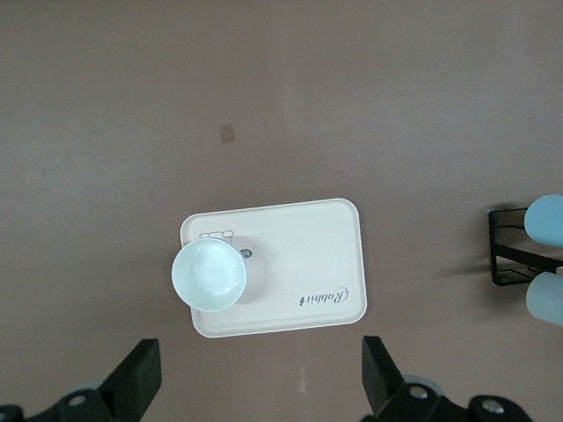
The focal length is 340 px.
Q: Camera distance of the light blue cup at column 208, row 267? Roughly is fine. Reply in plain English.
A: Approximately 0.58 meters.
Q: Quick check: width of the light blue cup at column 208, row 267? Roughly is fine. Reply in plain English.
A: Maybe 0.12 meters.
